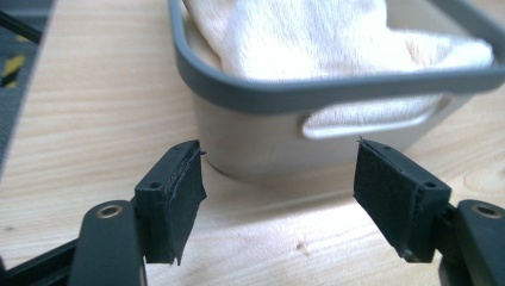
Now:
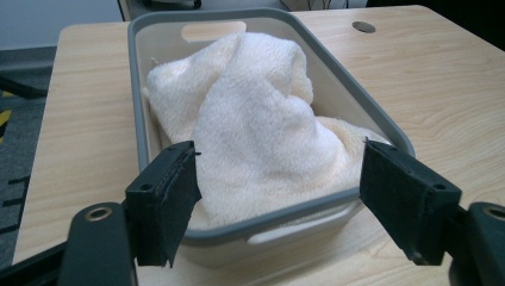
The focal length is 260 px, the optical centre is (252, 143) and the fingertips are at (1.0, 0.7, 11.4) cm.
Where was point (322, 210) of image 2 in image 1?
[398, 97]
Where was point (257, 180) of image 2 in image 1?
[311, 71]
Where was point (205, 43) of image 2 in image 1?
out of view
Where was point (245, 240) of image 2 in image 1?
[299, 123]
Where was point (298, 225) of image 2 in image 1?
[361, 127]
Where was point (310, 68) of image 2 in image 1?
out of view
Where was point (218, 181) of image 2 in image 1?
[265, 63]
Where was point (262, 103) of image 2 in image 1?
out of view
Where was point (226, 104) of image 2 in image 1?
out of view
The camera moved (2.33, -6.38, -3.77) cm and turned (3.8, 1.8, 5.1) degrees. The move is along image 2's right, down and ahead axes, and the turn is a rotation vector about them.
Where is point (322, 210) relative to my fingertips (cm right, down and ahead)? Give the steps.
Same point in image 1: (398, 97)
Lens distortion: small
Without the rotation = (398, 97) rotated by (-3.8, -1.8, -5.1) degrees = (382, 103)
Parallax in y = 103 - 210 = -107 px
Pixels from centre = 103 - 143 = -40 px
Depth = (focal length * move down - pixels from centre * move ahead) / parallax = (260 * (-6.38) - (-40) * (-3.77)) / (-107) = (-1658.8 - 150.8) / (-107) = -1809.6 / (-107) = 16.9 cm
Right of the camera = (x - centre x) * depth / focal length = (322 - 252) * 16.9 / 260 = 4.5 cm
Down from the camera = (y - centre y) * depth / focal length = (210 - 143) * 16.9 / 260 = 4.4 cm
From the fingertips = (right, down, depth) - fingertips = (4.5, 4.4, 16.9) - (1.0, 0.7, 11.4) = (3.5, 3.7, 5.5) cm
Would closing now pinch that exact spot? no
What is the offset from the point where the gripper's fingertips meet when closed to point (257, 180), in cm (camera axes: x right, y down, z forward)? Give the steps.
Same point in image 1: (311, 71)
Lens distortion: small
Without the rotation = (311, 71) rotated by (-3.8, -1.8, -5.1) degrees = (296, 85)
Parallax in y = 85 - 180 = -95 px
Pixels from centre = 85 - 143 = -58 px
Depth = (focal length * move down - pixels from centre * move ahead) / parallax = (260 * (-6.38) - (-58) * (-3.77)) / (-95) = (-1658.8 - 218.66) / (-95) = -1877.46 / (-95) = 19.8 cm
Right of the camera = (x - centre x) * depth / focal length = (257 - 252) * 19.8 / 260 = 0.4 cm
Down from the camera = (y - centre y) * depth / focal length = (180 - 143) * 19.8 / 260 = 2.8 cm
From the fingertips = (right, down, depth) - fingertips = (0.4, 2.8, 19.8) - (1.0, 0.7, 11.4) = (-0.6, 2.1, 8.4) cm
Would closing now pinch that exact spot? no
